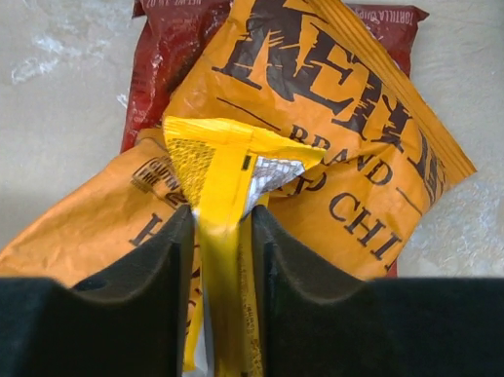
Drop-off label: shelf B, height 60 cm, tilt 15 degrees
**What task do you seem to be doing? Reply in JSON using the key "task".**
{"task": "picking up or placing a packet on a pile of packets"}

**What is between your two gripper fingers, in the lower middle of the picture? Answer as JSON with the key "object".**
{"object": "shiny yellow packet"}

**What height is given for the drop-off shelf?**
60 cm

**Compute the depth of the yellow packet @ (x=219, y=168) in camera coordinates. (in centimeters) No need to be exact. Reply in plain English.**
Close to 14cm.

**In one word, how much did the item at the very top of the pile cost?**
Unknown

